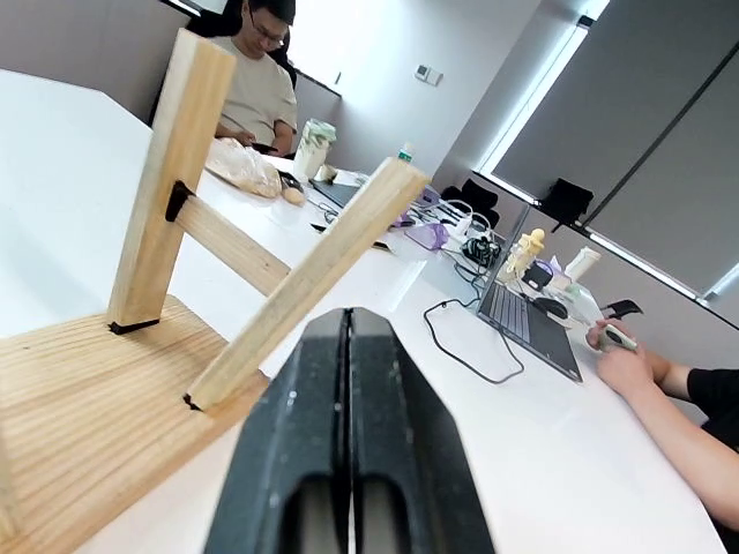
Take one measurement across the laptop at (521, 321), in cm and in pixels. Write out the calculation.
Actual span ≈ 21.0 cm
Edge pixels: (483, 296), (573, 355)
Span in pixels = sqrt((573 - 483)^2 + (355 - 296)^2) = 108 px
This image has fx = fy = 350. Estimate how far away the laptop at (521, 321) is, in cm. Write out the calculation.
Depth = focal length * actual span / span in pixels = 350 * 21.0 / 108 = 68.1 cm
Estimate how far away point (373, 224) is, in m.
0.179
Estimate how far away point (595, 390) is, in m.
0.643
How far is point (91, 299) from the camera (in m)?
0.293
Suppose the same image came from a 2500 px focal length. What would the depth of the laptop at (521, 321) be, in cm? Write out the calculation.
Depth = focal length * actual span / span in pixels = 2500 * 21.0 / 108 = 486.1 cm
